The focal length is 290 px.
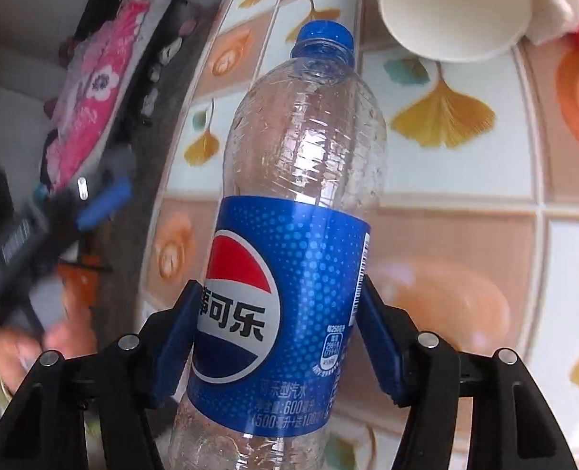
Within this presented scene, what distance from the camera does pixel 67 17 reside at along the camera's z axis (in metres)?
1.60

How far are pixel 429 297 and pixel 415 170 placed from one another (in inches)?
2.15

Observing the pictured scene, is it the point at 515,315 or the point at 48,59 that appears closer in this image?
the point at 515,315

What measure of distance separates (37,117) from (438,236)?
414.0 cm

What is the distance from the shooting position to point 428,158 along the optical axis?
11.5 cm

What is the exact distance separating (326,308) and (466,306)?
5.7 cm

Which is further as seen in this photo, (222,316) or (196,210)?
(196,210)

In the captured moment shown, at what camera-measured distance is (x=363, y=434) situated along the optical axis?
108mm

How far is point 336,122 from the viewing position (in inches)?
3.77

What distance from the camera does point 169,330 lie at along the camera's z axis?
0.266 feet

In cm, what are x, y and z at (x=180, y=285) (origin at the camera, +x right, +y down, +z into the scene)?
(-8.5, 4.0, 21.6)

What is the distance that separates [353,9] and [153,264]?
0.884 feet

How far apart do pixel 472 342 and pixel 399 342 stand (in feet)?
0.14

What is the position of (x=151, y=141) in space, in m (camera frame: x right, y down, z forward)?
(-0.870, -0.581, 1.640)

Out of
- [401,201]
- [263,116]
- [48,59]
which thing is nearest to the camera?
[263,116]

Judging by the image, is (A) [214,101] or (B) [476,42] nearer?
(B) [476,42]

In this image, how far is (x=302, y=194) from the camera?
0.09 meters

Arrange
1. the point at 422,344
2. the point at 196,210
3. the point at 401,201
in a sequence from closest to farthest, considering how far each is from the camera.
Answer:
the point at 422,344
the point at 401,201
the point at 196,210

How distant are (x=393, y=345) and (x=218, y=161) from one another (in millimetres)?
184

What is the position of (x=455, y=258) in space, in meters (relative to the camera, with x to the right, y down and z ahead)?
(0.065, 0.010, 0.102)

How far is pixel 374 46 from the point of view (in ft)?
0.46

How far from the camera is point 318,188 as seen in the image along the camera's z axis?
0.09m

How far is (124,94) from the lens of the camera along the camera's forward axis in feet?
4.87
